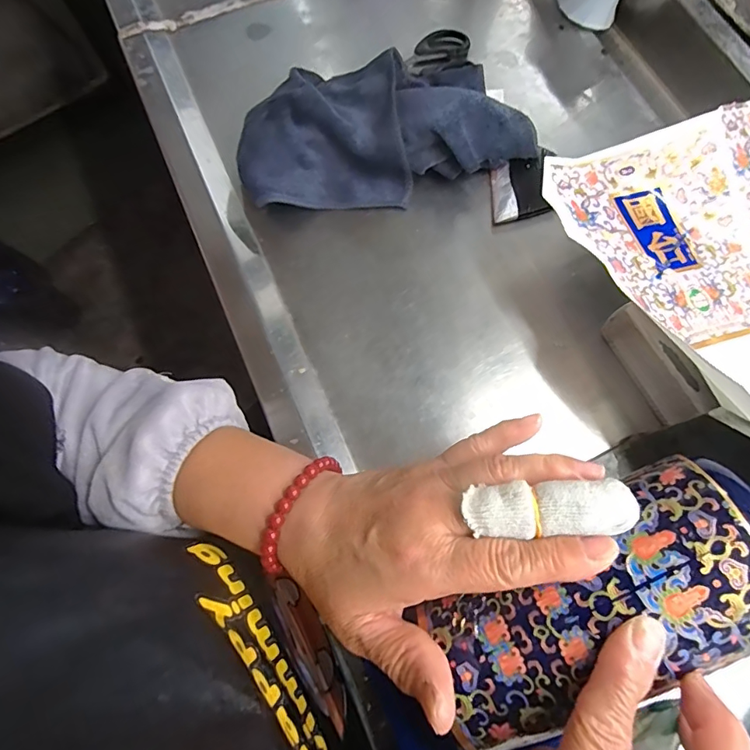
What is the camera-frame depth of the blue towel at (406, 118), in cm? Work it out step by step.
Opposite edges: (240, 181), (530, 120)
Real size across the line of sight ≈ 24.7 cm
Size in the image = √((530 - 240)² + (181 - 120)²) = 296 px
Focal length ≈ 470 px
Depth = focal length × real size / size in the image = 470 × 24.7 / 296 = 39.2 cm
